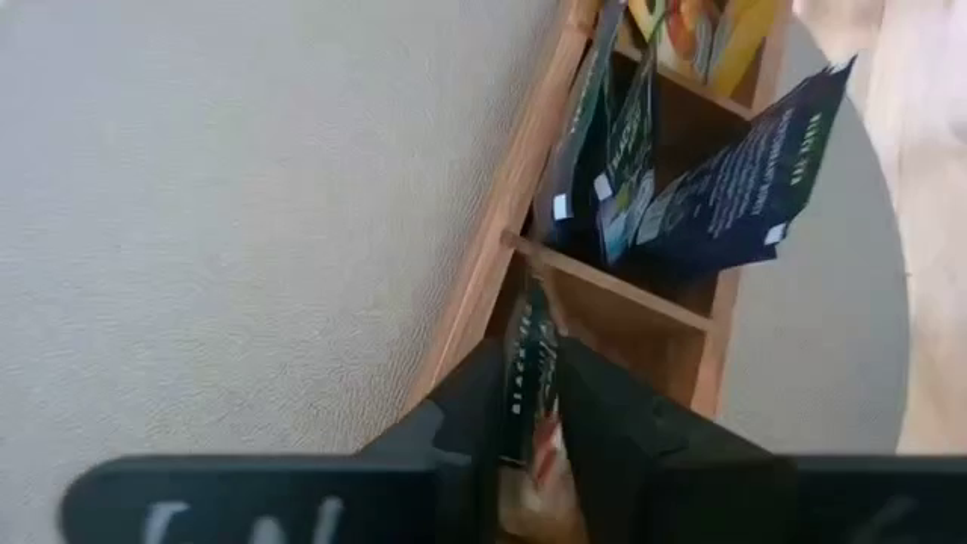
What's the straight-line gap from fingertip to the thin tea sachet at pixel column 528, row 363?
0.3 centimetres

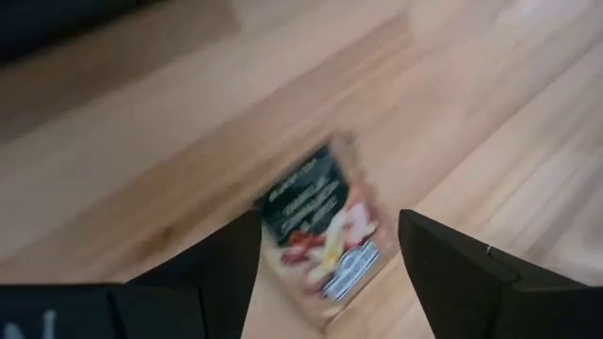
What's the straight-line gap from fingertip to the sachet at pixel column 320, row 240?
2.7 centimetres

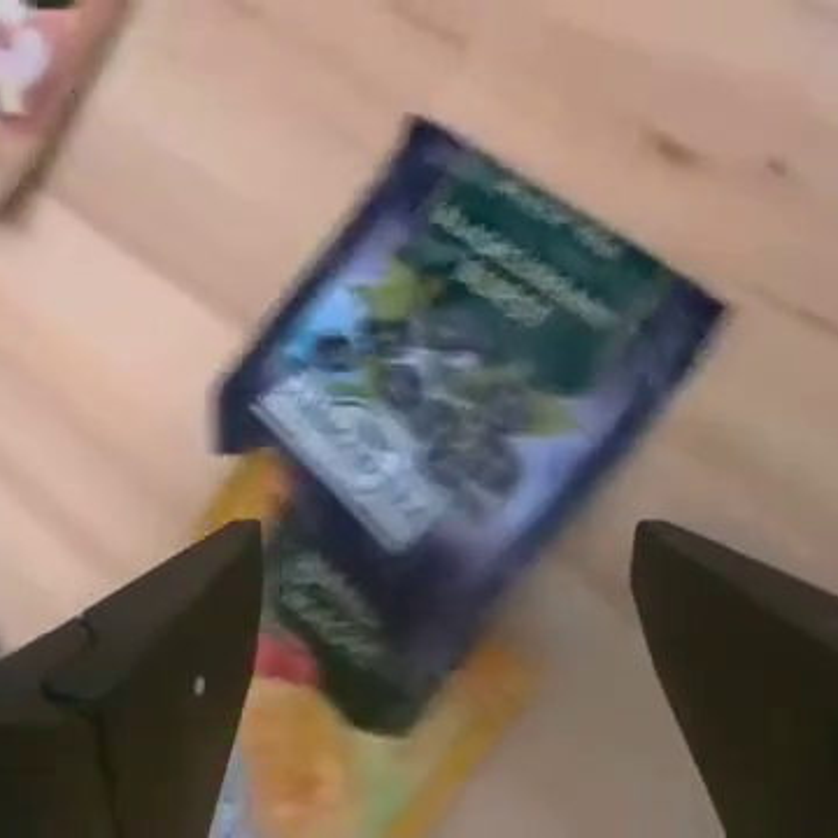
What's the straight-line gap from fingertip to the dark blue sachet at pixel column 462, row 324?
4.1 centimetres

